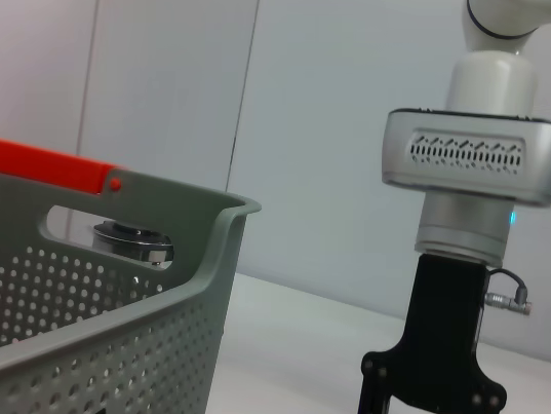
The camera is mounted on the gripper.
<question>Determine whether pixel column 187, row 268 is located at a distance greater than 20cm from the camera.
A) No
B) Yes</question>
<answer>B</answer>
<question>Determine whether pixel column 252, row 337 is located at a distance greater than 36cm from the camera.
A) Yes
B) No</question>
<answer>A</answer>
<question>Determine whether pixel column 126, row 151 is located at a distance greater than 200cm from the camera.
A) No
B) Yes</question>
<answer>A</answer>
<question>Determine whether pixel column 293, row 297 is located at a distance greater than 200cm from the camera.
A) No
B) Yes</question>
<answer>A</answer>
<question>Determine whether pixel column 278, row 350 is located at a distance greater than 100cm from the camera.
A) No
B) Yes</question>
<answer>A</answer>
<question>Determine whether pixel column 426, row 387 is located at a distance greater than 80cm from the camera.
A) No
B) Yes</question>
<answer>A</answer>
